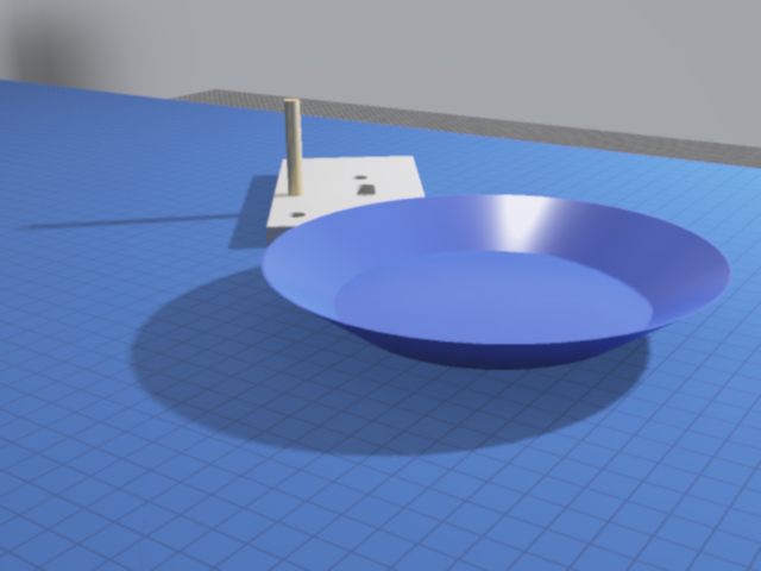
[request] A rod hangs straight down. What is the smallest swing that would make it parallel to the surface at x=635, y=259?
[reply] 54°
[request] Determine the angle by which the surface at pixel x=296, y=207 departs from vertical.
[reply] 89°
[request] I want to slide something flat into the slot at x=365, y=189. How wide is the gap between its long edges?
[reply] 1.2 cm
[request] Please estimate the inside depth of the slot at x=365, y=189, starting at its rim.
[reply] 0.6 cm
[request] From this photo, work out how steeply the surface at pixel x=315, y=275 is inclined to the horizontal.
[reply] 36°
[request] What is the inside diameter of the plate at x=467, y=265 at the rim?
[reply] 20.0 cm
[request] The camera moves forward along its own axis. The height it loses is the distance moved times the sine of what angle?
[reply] 20°
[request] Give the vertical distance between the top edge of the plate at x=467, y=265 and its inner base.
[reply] 2.2 cm
